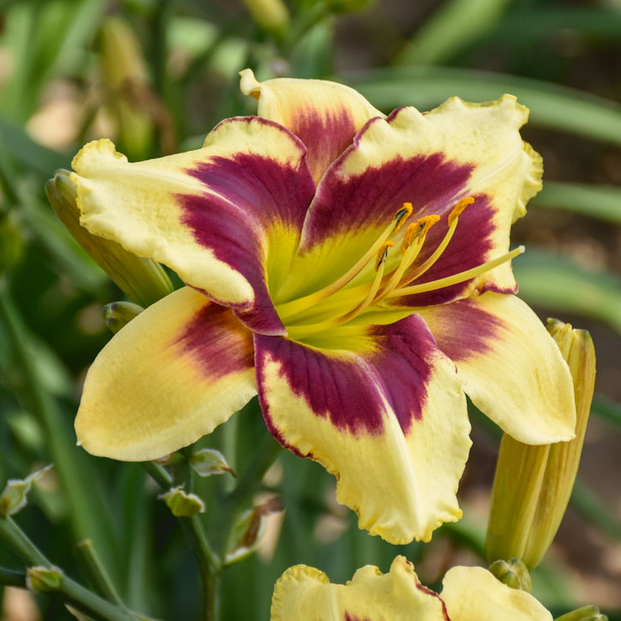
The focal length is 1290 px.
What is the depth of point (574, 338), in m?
0.363
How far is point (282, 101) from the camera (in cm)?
37.3
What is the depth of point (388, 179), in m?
0.371
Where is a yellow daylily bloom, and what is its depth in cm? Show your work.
Pixel: (331, 293)
Endpoints: (81, 221), (558, 351)
Apparent size = √((558 - 81)² + (351 - 221)²) = 494 px
True size ≈ 13.5 cm
Distance = focal length × true size / apparent size = 1290 × 13.5 / 494 = 35.3 cm
